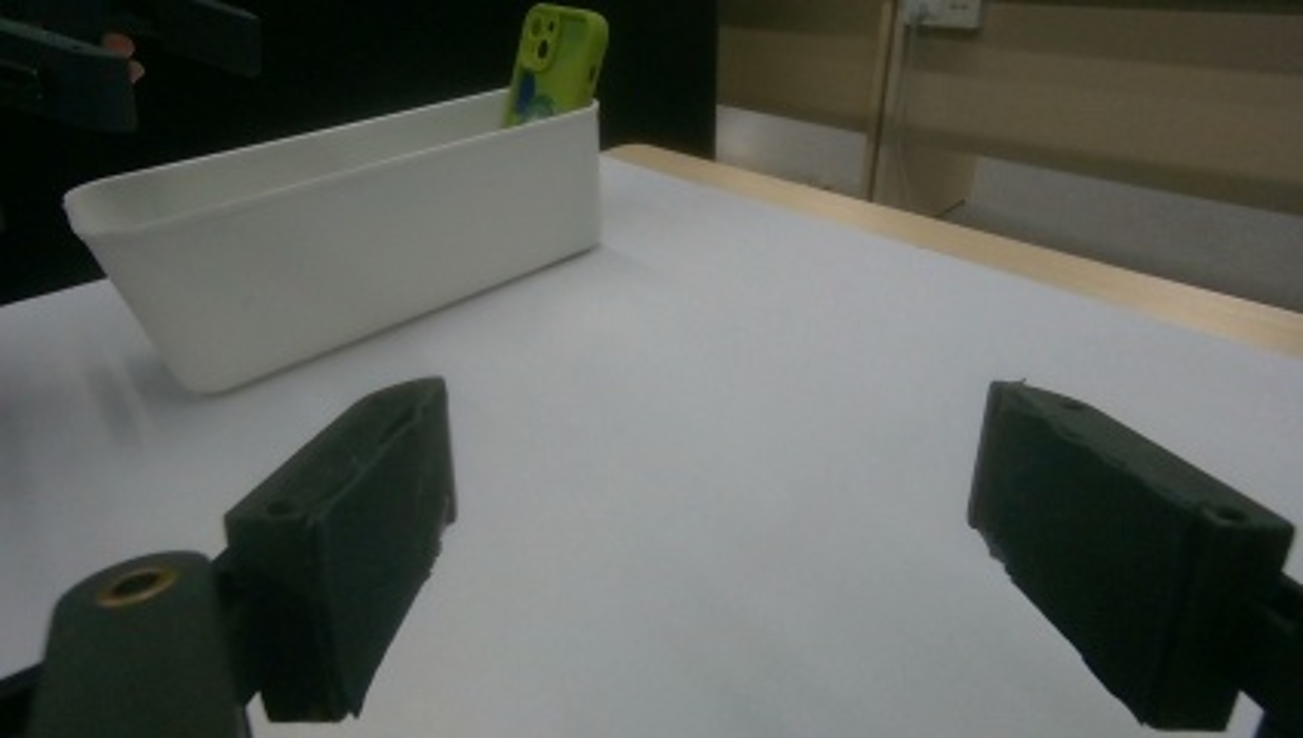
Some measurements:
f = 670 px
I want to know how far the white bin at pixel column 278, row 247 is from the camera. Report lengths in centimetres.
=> Maybe 32.3 centimetres.
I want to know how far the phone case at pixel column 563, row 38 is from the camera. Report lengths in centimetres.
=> Maybe 41.9 centimetres.
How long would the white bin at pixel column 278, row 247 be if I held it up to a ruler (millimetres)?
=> 257 millimetres end to end.
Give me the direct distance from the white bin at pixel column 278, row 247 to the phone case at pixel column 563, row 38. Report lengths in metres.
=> Close to 0.219 metres.
